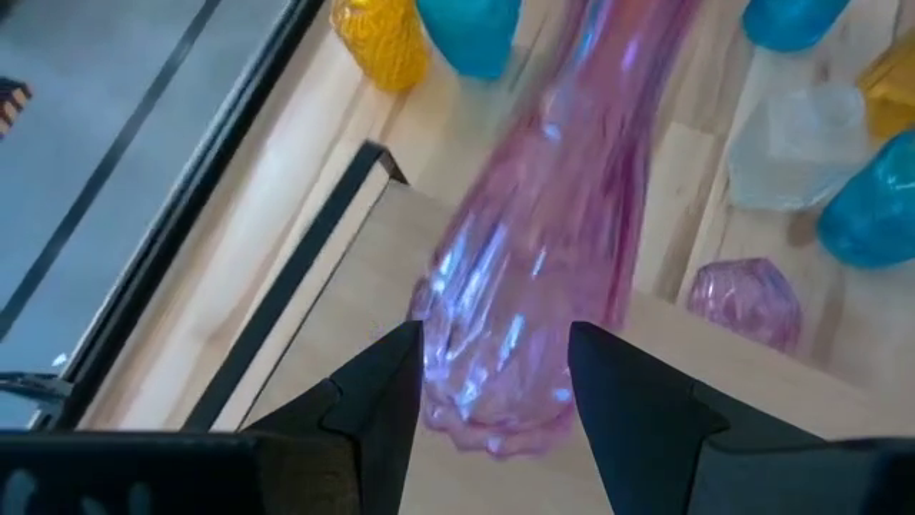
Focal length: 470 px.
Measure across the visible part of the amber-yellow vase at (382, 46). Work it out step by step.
Actual size ≈ 6.7 cm
Endpoints: (348, 46), (425, 46)
Size in the image = 425 - 348 = 77 px
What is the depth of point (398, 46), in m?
0.382
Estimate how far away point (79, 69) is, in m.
1.823
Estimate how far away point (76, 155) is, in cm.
167.8
